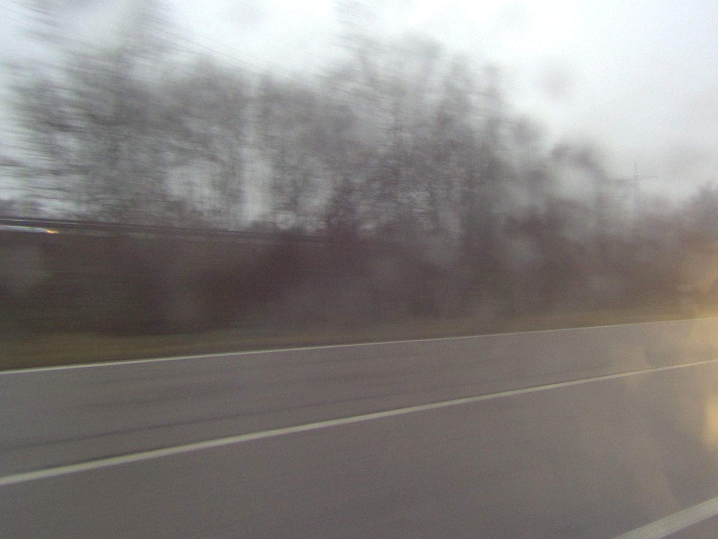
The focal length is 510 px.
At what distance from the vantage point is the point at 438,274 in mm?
17569

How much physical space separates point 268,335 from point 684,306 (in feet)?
49.5

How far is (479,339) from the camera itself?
9.85 metres

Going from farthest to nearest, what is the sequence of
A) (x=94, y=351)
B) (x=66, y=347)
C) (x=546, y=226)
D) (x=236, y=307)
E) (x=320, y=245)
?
(x=546, y=226) > (x=320, y=245) > (x=236, y=307) > (x=66, y=347) > (x=94, y=351)

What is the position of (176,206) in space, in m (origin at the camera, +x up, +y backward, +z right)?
(1.93, -16.49, -5.81)

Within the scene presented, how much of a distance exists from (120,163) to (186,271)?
6.89 m

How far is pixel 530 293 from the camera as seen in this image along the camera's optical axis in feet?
62.1

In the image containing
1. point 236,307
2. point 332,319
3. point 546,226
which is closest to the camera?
point 332,319

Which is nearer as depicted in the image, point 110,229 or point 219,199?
point 110,229

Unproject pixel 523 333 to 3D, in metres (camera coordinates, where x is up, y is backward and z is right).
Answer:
(-1.33, -10.86, 3.53)

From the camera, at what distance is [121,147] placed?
59.6 feet

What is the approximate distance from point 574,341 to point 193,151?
1692cm

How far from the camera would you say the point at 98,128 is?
664 inches

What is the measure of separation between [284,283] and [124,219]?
5202mm

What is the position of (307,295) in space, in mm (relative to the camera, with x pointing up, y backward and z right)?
(-750, -15153, -1507)

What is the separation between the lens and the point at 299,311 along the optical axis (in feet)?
48.3

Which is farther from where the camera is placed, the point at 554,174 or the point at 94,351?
the point at 554,174

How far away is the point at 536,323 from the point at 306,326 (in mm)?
5667

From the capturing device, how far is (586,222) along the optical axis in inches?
959

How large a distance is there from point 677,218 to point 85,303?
3119 centimetres

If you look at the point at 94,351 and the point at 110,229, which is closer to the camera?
the point at 94,351

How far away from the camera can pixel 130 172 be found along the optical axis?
15780 mm

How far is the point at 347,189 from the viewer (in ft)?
64.9
